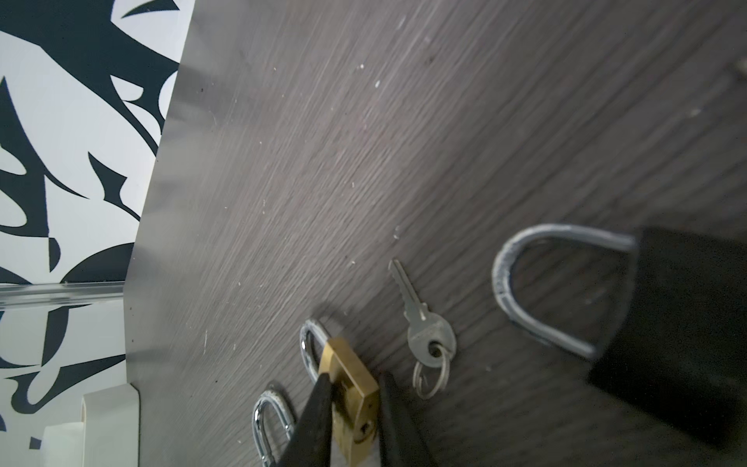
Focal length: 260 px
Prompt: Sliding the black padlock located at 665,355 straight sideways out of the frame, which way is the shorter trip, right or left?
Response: right

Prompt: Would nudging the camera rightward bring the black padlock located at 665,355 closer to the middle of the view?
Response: yes

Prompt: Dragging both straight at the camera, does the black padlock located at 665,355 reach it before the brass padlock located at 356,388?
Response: yes

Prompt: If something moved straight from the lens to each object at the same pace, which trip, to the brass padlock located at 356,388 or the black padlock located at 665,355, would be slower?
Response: the brass padlock

